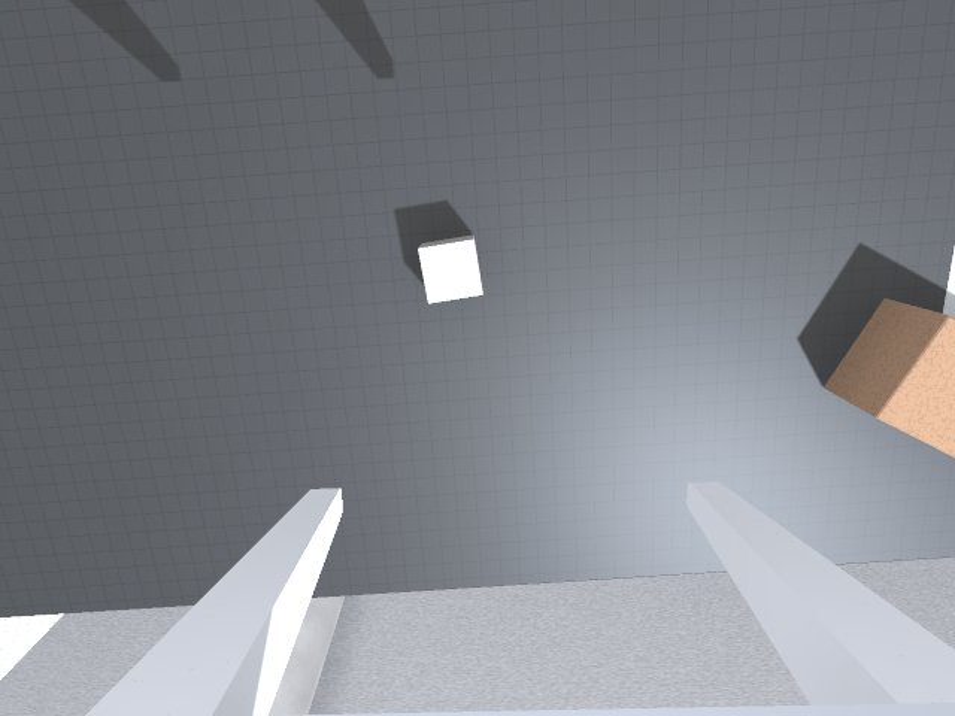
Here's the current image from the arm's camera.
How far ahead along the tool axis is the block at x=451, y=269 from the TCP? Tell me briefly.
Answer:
16.8cm.
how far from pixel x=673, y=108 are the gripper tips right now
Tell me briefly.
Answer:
25.0cm, roughly.
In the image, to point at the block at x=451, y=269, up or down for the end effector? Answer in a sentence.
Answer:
It has to go up to point at the block at x=451, y=269.
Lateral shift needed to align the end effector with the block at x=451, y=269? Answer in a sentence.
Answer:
It comes to 2.2cm left.
